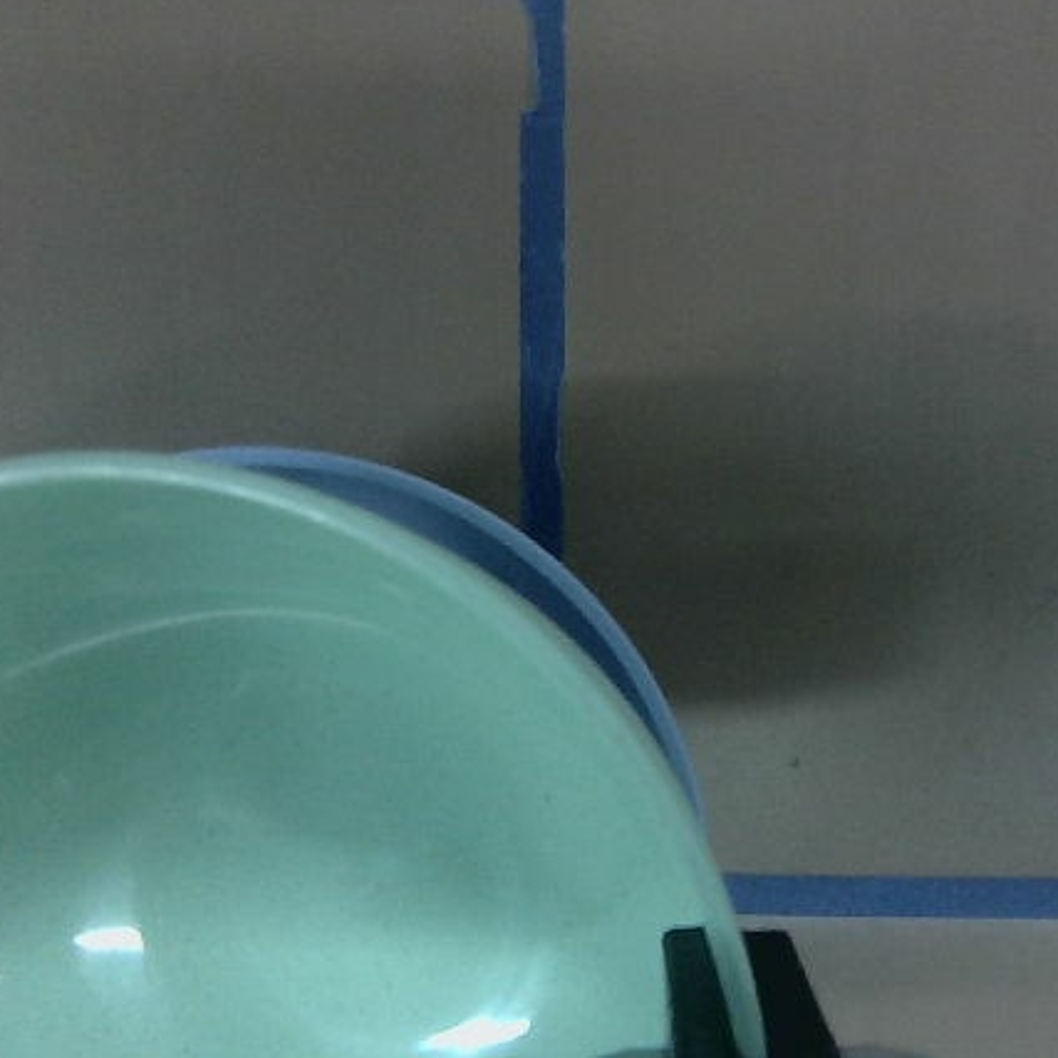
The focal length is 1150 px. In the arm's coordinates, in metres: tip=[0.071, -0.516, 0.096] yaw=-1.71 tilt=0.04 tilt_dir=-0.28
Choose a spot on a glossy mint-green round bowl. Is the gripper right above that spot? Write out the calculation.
Glossy mint-green round bowl: pixel (258, 843)
Where the gripper would land: (698, 806)
Error right in the picture ≈ -0.080 m
Error up in the picture ≈ 0.011 m (as if seen from straight overhead; perspective puts the point's pixel below the landing spot)
Picture right, in the arm's axes = (cos(yaw), sin(yaw)) = (cos(-1.71), sin(-1.71)) = (-0.139, -0.990)
Picture up, in the arm's axes = (-sin(yaw), cos(yaw)) = (0.990, -0.139)
Move = error right · picture right + error up · picture up = -0.080 · (-0.139, -0.990) + 0.011 · (0.990, -0.139) = (0.022, 0.078) m
Goal = tip + move = (0.071, -0.516) + (0.022, 0.078) = (0.093, -0.438) m
Distance to move = √(0.022² + 0.078²) = 0.081 m
Lined up (within 0.02 m)? 0.081 ≥ 0.02, so no
